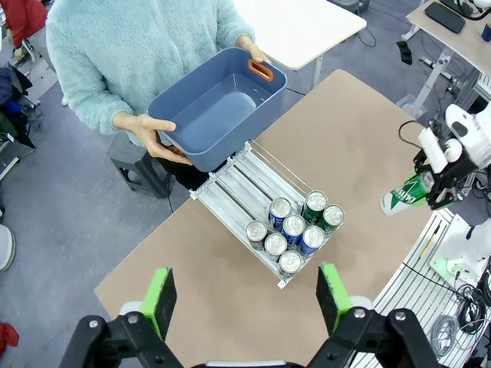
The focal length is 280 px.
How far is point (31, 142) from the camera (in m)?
2.107
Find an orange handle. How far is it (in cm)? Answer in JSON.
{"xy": [258, 68], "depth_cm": 65.7}
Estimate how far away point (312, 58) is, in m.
1.030
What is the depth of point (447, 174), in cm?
40.7
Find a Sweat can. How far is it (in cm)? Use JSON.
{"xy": [416, 187], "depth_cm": 49.0}
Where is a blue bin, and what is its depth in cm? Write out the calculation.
Position in the image: (225, 103)
Edges: (172, 142), (275, 68)
Span in the image = sqrt((275 - 172)^2 + (142 - 68)^2) = 127 px
Actual span: about 30.5 cm
Depth = focal length * actual span / span in the image = 280 * 30.5 / 127 = 67.2 cm
